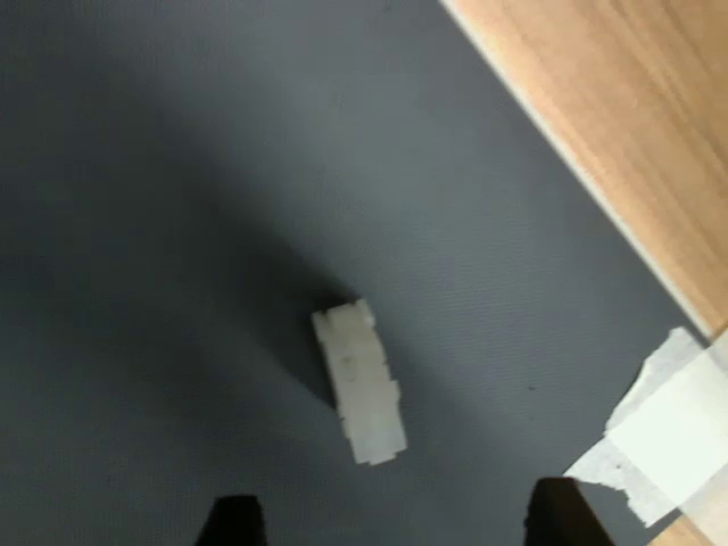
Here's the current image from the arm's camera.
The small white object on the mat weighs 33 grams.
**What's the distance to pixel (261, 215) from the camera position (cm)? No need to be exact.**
It's roughly 15cm from the lens.

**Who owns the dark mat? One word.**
Unknown

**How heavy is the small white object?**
33 grams

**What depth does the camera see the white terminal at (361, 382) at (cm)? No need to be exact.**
Roughly 14cm.

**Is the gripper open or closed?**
It is open

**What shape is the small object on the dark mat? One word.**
Rectangular

